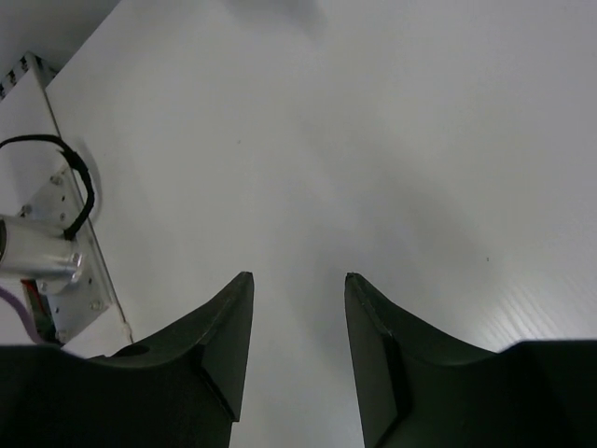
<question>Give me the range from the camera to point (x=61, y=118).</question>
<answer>493 millimetres</answer>
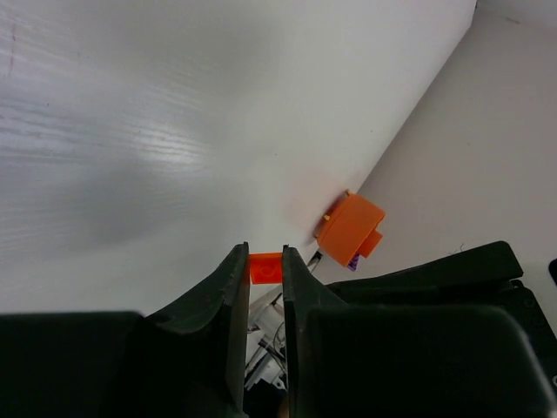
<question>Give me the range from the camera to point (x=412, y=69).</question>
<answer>563 millimetres</answer>
